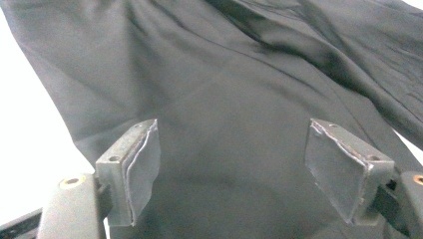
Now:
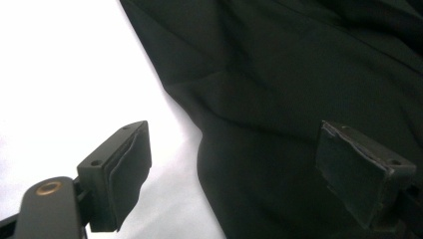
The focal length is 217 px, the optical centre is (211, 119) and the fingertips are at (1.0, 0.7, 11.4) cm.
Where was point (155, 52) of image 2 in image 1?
[63, 105]
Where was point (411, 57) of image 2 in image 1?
[323, 80]
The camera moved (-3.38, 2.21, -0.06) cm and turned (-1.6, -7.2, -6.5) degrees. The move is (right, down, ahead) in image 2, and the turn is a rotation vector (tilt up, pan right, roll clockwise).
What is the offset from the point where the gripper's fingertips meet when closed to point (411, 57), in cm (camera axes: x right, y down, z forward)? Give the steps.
In image 1: (323, 80)
Lens distortion: small
With the camera's turn undone = (323, 80) rotated by (1.6, 7.2, 6.5) degrees = (365, 86)
Shift in x = 365 - 411 = -46 px
Pixels from centre = 365 - 211 = 154 px
Depth = (focal length · move right - pixels from centre · move ahead) / shift = (217 · (-3.38) - 154 · (-0.06)) / (-46) = (-733.46 - (-9.24)) / (-46) = -724.22 / (-46) = 15.7 cm
Right of the camera ≈ 14.6 cm
Down from the camera ≈ -4.6 cm
Offset = (right, down, depth) - fingertips = (14.6, -4.6, 15.7) - (1.0, 0.7, 11.4) = (13.6, -5.3, 4.3) cm
Is that point where the fingertips would close? no
